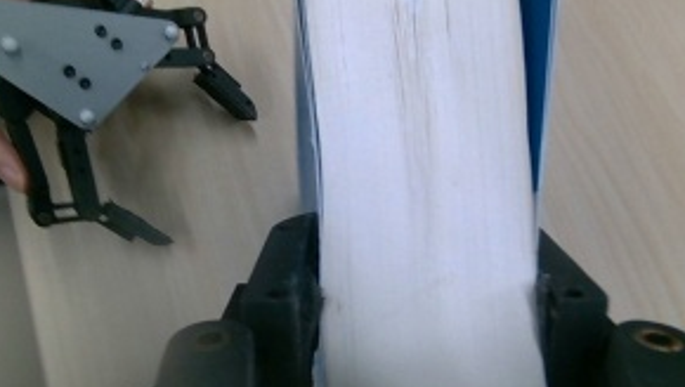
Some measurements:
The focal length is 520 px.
Is the camera closer to the surface at 8,90 than to the surface at 246,20?
1. No
2. Yes
2
Is the camera closer to the surface at 272,154 than to the surface at 41,211?
1. No
2. Yes
1
Is the camera closer to the surface at 128,338 than to the surface at 466,168?
1. No
2. Yes
1
Give me the range from the camera to the surface at 209,300.
1. 9 centimetres
2. 31 centimetres
3. 20 centimetres
4. 13 centimetres
2
Let me check the distance from the surface at 272,154 to the surface at 8,90.
1. 15 centimetres
2. 31 centimetres
3. 45 centimetres
4. 21 centimetres
1
